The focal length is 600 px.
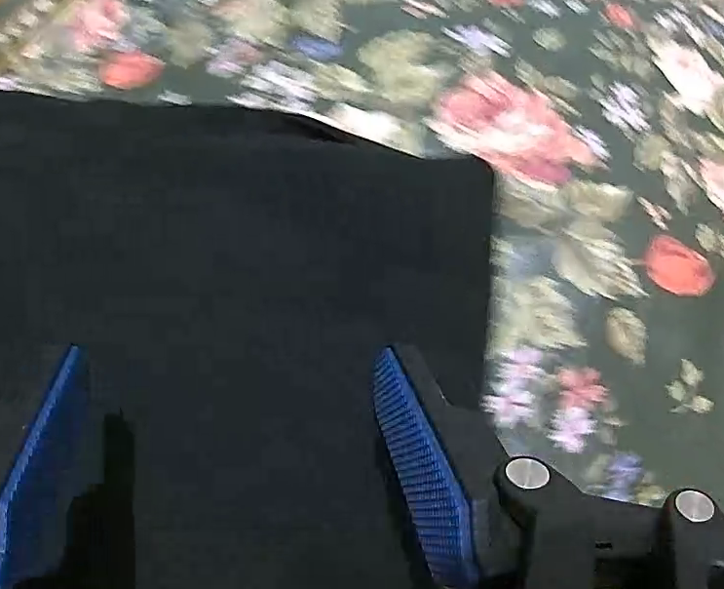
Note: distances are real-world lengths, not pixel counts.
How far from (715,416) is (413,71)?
0.576ft

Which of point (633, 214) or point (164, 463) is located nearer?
point (164, 463)

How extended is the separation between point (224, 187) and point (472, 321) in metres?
0.094

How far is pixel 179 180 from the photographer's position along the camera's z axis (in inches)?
8.02

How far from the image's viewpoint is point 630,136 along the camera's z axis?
0.233 meters

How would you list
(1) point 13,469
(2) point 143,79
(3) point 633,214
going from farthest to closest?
(2) point 143,79 → (3) point 633,214 → (1) point 13,469

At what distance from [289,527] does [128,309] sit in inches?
3.33

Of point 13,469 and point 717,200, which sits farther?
point 717,200

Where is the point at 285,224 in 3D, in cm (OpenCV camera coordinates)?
(-2.5, -2.3, 19.3)

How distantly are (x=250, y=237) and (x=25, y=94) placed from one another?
16.1 cm

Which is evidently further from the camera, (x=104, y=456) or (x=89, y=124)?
(x=89, y=124)

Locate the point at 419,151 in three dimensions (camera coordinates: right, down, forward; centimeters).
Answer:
(2.1, -4.9, 20.7)

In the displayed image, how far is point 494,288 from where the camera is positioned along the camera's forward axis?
0.189 meters

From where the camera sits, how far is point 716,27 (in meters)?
0.290

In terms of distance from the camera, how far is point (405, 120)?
213mm

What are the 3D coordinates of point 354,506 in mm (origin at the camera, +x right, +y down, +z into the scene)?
(0, 56, 152)

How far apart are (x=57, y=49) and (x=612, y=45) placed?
0.409 meters

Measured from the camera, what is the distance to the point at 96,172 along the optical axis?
21.1 cm

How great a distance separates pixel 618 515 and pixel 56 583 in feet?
0.431

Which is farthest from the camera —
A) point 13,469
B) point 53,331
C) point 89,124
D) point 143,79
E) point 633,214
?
point 143,79

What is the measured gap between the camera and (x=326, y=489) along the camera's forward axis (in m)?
0.154

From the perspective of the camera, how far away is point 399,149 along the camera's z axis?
0.680ft

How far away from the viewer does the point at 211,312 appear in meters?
0.179
